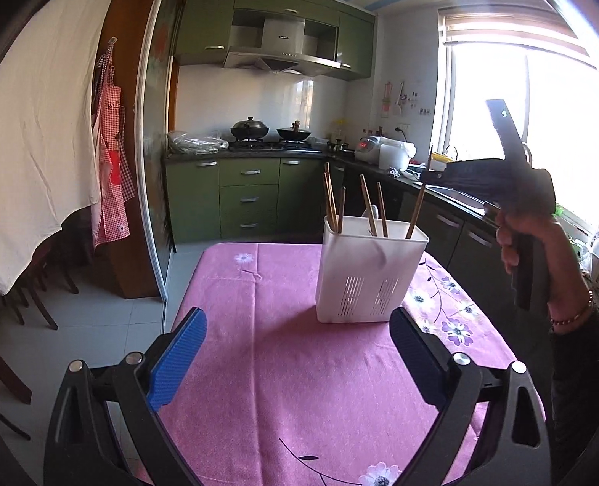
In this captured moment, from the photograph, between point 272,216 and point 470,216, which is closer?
point 470,216

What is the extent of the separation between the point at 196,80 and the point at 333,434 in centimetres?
241.0

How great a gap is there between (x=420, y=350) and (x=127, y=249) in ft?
4.598

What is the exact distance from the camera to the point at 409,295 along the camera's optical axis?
0.432m

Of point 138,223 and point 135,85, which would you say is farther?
point 138,223

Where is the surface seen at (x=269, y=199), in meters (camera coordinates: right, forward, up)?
(-0.241, 1.880, 0.353)

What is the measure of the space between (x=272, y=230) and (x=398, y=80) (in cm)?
179.8

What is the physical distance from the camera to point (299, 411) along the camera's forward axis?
0.220 metres

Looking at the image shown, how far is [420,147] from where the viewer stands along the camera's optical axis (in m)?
1.569

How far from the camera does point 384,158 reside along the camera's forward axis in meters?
1.407

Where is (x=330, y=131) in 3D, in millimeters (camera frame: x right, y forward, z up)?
(338, 2315, 1198)

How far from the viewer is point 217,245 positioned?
1.763 ft

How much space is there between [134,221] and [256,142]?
1.280m

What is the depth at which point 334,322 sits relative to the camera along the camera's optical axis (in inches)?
13.98

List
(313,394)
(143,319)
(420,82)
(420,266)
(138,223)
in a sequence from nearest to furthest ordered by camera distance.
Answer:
(313,394)
(420,266)
(138,223)
(143,319)
(420,82)

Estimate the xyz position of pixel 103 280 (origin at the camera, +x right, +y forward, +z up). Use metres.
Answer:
(-1.487, 1.307, -0.276)

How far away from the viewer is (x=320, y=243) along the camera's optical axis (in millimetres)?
2079

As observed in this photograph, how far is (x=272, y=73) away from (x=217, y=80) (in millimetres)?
535

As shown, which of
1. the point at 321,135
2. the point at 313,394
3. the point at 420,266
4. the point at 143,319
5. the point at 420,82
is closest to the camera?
the point at 313,394

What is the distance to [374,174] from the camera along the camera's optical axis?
1.349 m

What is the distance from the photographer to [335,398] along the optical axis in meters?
0.238

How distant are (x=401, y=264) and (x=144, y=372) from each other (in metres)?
0.311

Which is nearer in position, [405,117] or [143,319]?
[143,319]
